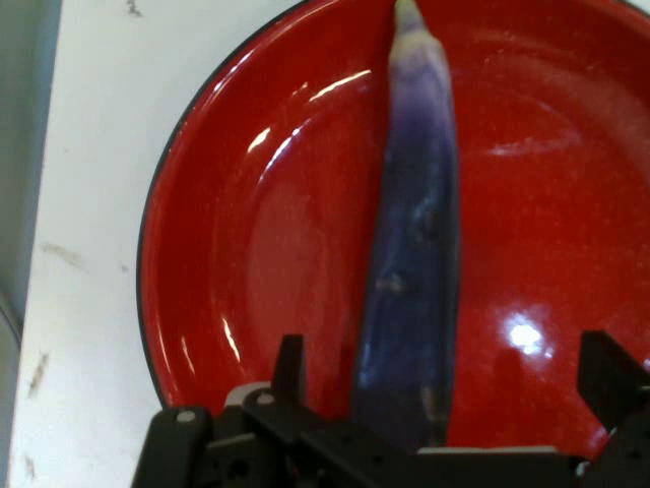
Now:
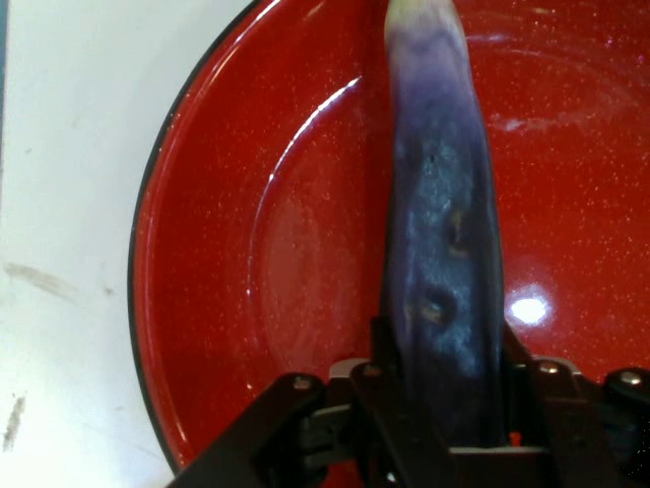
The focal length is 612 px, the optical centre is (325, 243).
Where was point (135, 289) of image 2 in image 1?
[143, 262]
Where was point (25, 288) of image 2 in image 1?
[56, 263]
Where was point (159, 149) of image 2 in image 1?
[169, 150]
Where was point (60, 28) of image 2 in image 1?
[98, 51]
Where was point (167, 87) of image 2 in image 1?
[182, 102]
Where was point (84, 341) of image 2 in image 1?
[101, 308]
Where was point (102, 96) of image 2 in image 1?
[129, 107]
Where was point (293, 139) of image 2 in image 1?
[282, 148]
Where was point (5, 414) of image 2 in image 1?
[32, 367]
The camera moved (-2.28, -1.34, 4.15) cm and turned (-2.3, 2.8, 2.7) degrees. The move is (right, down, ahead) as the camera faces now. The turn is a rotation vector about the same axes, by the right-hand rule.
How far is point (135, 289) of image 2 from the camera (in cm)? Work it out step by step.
In image 1: (143, 262)
Lens distortion: small
With the camera's turn undone = (143, 262) rotated by (2.3, -2.8, -2.7) degrees = (111, 247)
Parallax in y = 247 - 289 = -42 px
Pixels from centre = 247 - 243 = 4 px
Depth = (focal length × move down - pixels from centre × move ahead) / parallax = (612 × (-1.34) - 4 × 4.15) / (-42) = (-820.08 - 16.6) / (-42) = -836.68 / (-42) = 19.9 cm
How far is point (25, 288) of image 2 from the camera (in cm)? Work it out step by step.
In image 1: (56, 263)
Lens distortion: small
With the camera's turn undone = (56, 263) rotated by (2.3, -2.8, -2.7) degrees = (20, 252)
Parallax in y = 252 - 288 = -36 px
Pixels from centre = 252 - 243 = 9 px
Depth = (focal length × move down - pixels from centre × move ahead) / parallax = (612 × (-1.34) - 9 × 4.15) / (-36) = (-820.08 - 37.35) / (-36) = -857.43 / (-36) = 23.8 cm
